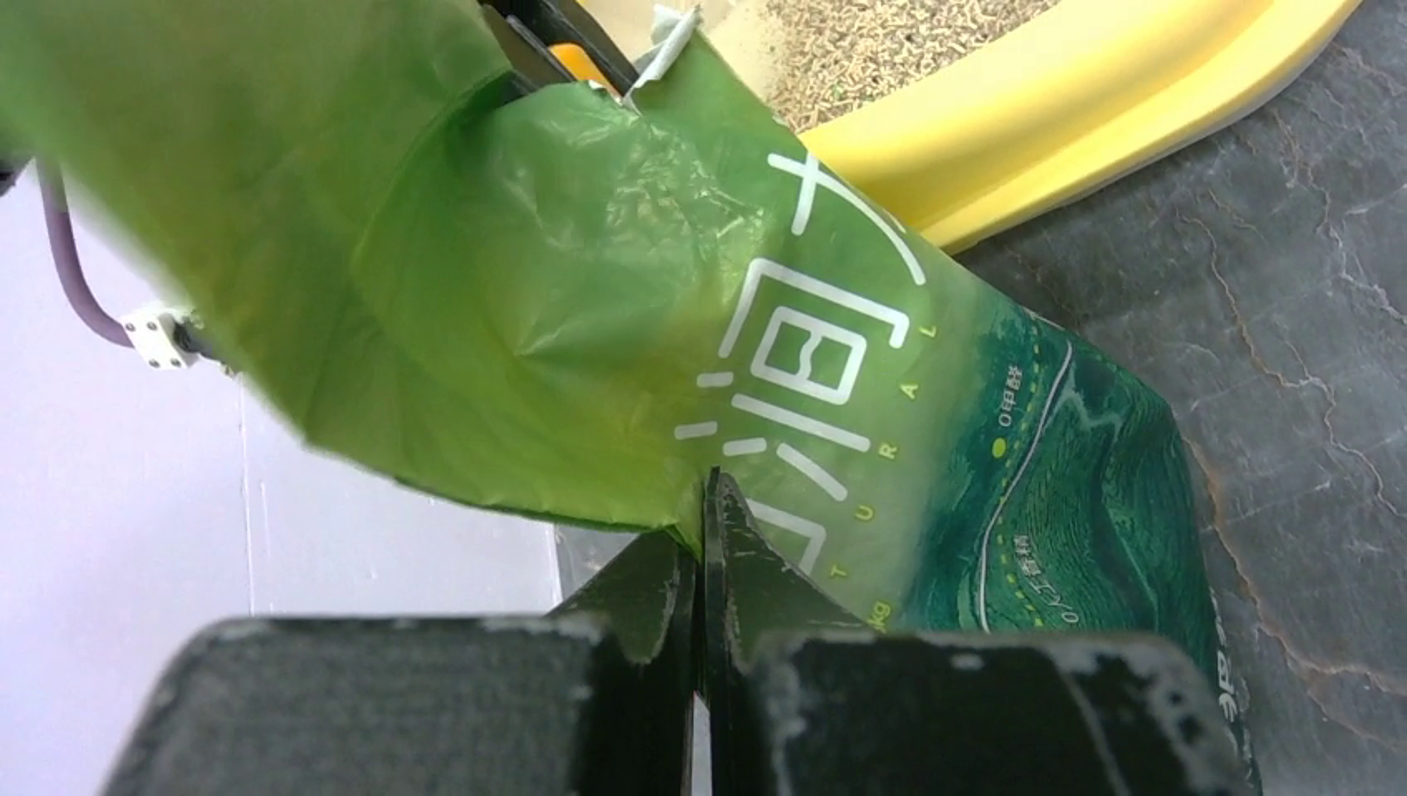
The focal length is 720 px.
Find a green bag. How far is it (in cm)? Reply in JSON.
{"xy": [559, 297], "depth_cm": 13.8}
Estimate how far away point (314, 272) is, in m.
0.120
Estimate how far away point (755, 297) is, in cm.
14.7
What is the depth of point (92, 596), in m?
0.471
